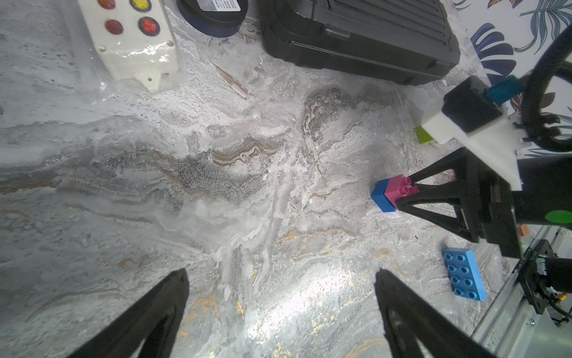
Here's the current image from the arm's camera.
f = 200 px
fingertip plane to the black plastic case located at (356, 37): 22.3cm
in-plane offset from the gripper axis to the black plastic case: 9.1cm to the right / 11.2cm up
